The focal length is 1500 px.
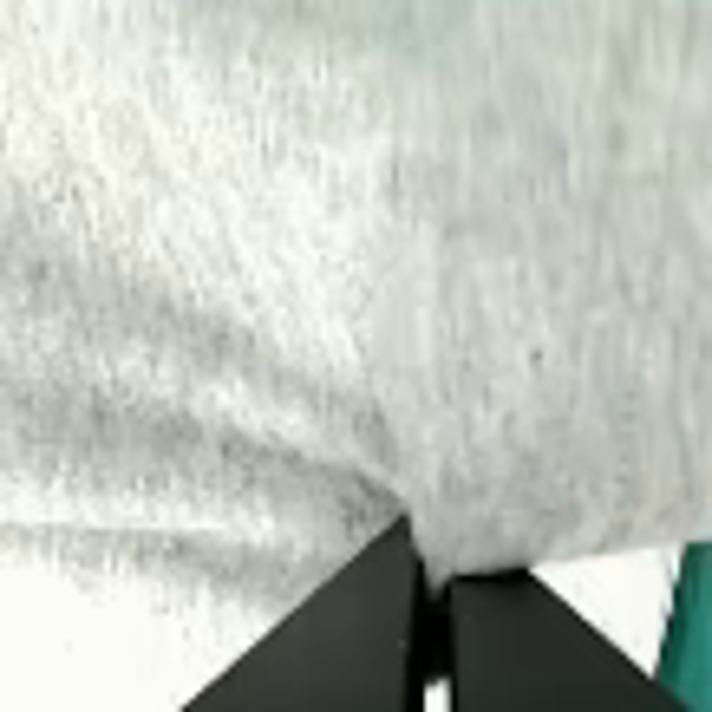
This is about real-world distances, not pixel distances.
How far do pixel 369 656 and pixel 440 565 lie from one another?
0.077 feet

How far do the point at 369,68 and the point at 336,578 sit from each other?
0.231ft

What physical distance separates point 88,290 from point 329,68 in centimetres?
4.3

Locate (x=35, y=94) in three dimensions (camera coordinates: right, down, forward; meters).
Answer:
(-0.042, -0.034, 0.194)

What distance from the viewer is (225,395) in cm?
19.9

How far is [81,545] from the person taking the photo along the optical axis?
208 millimetres

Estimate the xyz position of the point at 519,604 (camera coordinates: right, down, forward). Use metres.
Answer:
(0.015, 0.023, 0.140)

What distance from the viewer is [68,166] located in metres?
0.20

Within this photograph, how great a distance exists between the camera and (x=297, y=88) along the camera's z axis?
0.19 metres

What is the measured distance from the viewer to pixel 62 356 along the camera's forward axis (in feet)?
0.65

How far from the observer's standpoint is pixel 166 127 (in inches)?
7.60

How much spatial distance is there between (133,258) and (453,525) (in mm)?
63

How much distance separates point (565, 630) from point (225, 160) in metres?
0.09

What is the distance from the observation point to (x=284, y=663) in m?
0.13

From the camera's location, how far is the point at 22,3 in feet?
0.63

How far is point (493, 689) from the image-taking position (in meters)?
0.12

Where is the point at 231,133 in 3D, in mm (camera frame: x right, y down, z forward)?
(-16, -29, 193)
